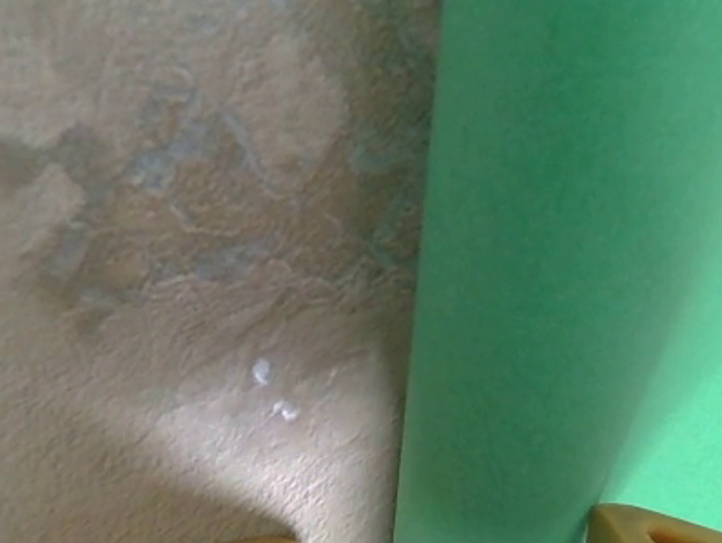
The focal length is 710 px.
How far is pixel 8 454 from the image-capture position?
6.8 centimetres

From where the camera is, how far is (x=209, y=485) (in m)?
0.079

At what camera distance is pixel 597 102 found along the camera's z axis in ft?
0.220

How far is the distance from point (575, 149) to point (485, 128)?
1.0cm

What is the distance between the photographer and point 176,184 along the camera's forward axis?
2.36 inches

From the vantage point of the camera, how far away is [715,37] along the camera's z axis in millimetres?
69

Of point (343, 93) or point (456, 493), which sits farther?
point (456, 493)

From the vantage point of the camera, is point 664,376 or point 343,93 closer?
point 343,93

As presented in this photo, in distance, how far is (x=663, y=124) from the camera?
72 mm

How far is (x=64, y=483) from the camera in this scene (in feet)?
0.237

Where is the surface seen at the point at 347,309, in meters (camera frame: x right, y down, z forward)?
(-0.001, 0.004, 0.073)

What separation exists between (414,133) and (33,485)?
1.97 inches

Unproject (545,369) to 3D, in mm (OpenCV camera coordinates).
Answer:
(22, 11, 81)

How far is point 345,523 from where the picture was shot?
0.092m

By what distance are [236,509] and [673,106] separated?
6.6 centimetres

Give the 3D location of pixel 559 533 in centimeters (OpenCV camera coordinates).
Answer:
(2.8, 3.6, 9.6)

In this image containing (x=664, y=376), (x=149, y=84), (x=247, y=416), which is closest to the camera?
(x=149, y=84)

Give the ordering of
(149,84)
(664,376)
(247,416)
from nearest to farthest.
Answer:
(149,84) < (247,416) < (664,376)

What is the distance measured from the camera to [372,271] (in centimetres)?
7.2

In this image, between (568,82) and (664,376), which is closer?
(568,82)

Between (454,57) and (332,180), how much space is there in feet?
0.051

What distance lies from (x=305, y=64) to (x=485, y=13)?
16 millimetres
